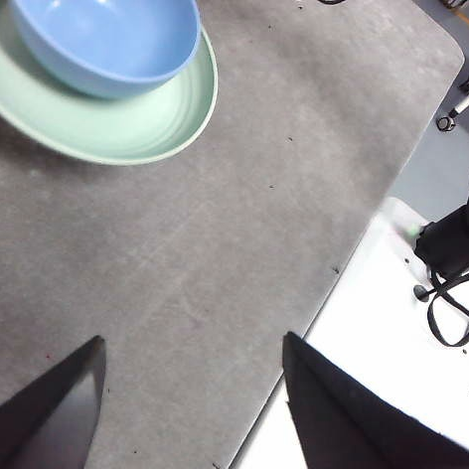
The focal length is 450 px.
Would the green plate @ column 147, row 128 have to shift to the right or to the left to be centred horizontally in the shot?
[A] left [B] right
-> [B]
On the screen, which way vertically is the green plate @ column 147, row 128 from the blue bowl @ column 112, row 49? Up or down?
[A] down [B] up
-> [A]
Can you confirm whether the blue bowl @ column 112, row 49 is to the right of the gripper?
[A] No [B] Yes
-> [A]
